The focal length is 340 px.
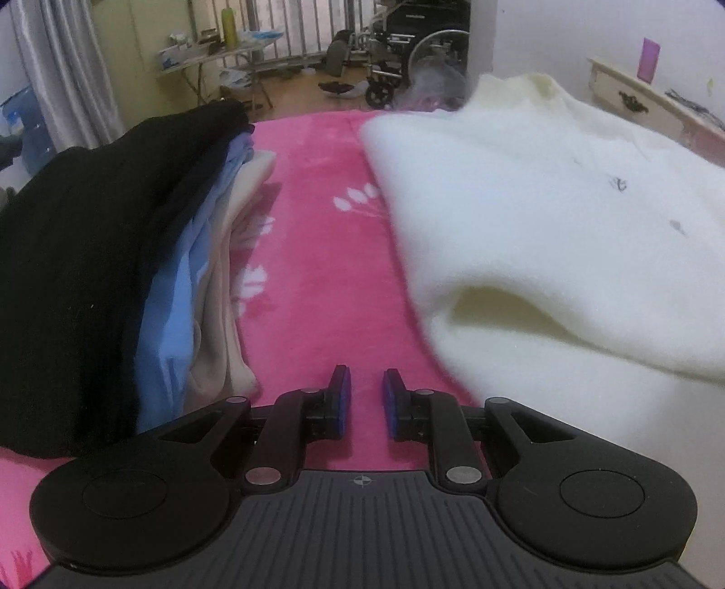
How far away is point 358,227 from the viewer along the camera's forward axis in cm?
21.8

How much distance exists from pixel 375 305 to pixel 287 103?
201.8 cm

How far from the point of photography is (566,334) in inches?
6.24

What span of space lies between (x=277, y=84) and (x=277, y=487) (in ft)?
8.648

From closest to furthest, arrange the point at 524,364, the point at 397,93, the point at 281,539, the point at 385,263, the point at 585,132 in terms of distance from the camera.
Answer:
the point at 281,539
the point at 524,364
the point at 385,263
the point at 585,132
the point at 397,93

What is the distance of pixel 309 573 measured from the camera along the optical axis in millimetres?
38

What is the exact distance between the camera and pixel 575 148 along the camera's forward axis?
0.291 metres

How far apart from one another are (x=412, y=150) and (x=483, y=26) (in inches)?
50.22

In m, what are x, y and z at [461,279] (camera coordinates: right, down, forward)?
(0.046, -0.010, 0.158)

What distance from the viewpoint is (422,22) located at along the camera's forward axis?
1.189 meters

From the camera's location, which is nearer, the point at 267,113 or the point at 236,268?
the point at 236,268

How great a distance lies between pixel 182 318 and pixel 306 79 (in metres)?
2.553

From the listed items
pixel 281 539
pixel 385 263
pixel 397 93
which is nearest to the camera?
pixel 281 539

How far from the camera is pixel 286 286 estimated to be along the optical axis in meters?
0.189

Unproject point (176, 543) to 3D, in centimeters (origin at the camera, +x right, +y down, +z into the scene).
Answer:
(-3.1, 3.9, 3.9)

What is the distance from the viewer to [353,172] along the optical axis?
0.263m

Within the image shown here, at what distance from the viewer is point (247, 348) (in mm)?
165

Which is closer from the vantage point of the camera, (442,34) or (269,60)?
(442,34)

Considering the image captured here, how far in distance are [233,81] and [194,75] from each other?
0.613 metres

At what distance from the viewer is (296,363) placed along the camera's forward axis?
0.159 metres

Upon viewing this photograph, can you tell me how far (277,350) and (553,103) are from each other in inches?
15.40

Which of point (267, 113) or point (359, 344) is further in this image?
point (267, 113)

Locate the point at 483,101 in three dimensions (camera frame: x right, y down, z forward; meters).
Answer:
(0.125, -0.208, 0.298)
